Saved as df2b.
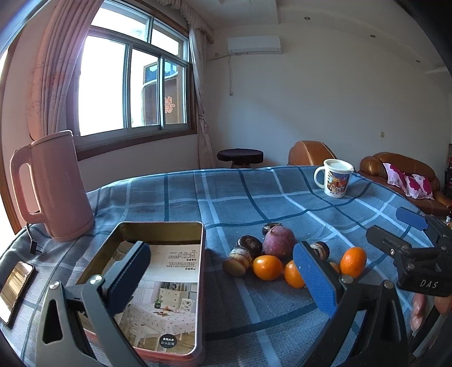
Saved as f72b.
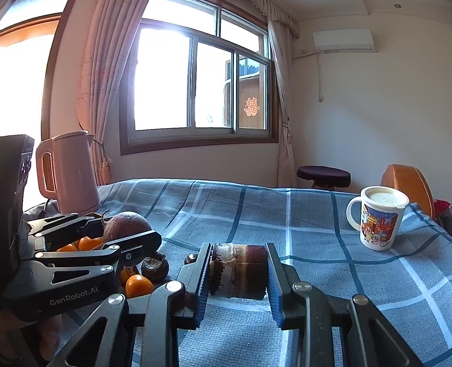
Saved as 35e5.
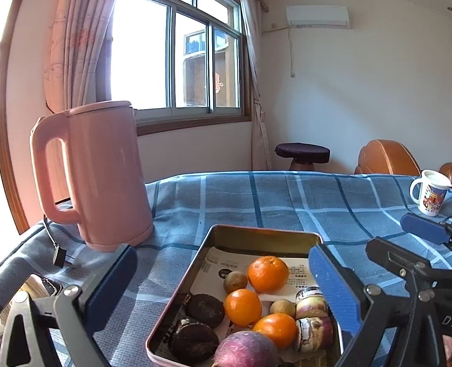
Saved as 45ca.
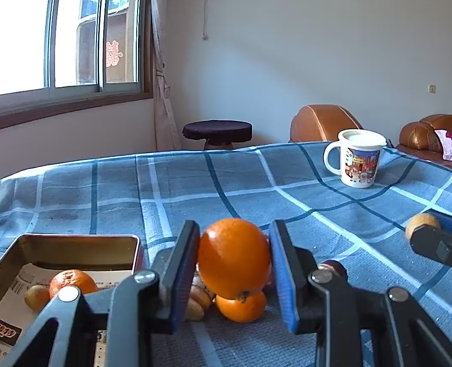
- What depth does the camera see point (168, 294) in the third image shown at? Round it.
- 0.2 metres
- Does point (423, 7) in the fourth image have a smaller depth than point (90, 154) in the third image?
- no
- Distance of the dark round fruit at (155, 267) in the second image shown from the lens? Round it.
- 0.2 metres
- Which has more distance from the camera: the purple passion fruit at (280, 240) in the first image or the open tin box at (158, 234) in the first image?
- the open tin box
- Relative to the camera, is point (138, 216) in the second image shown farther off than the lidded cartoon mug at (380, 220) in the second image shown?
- no
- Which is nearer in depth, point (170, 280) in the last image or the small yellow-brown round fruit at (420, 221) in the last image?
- point (170, 280) in the last image
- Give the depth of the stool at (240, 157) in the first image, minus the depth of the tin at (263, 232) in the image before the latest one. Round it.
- 1.8 metres
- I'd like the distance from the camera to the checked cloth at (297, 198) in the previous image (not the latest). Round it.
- 0.4 metres
